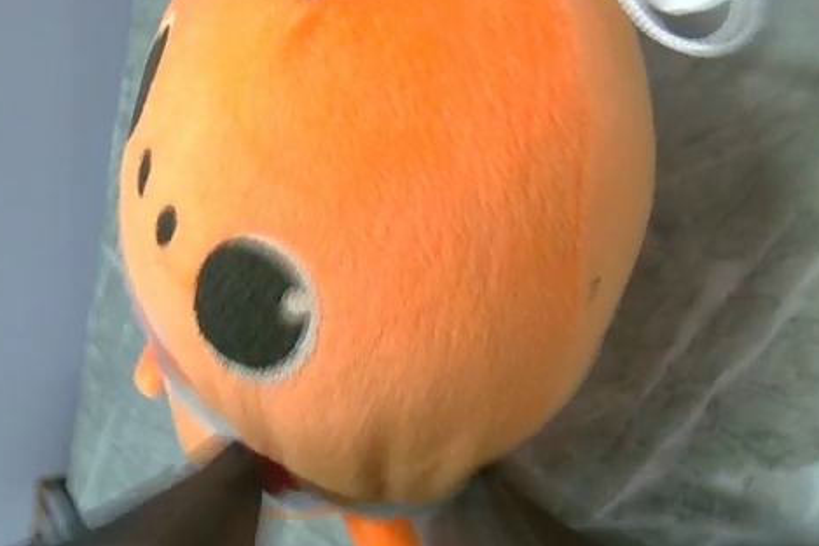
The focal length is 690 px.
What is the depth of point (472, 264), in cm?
9.1
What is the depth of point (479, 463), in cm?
10.7
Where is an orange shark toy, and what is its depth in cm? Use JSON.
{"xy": [388, 164], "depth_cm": 9.1}
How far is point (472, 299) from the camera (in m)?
0.092
